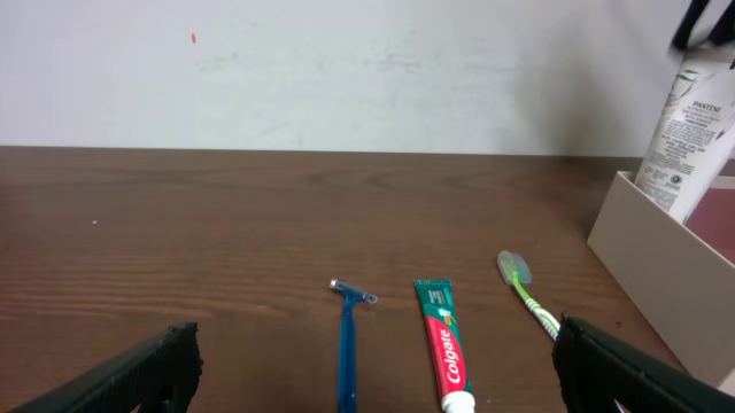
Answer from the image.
sideways offset the blue razor vs gripper Answer: Left by 1.1 centimeters
Estimate the left/right move needed to align the gripper with the toothpaste tube at (432,288). Answer: Right by 5.8 centimeters
Measured only along the gripper's pointing direction, how far away from the fingertips is the white tube at (687,155)? Answer: 23.3 centimeters
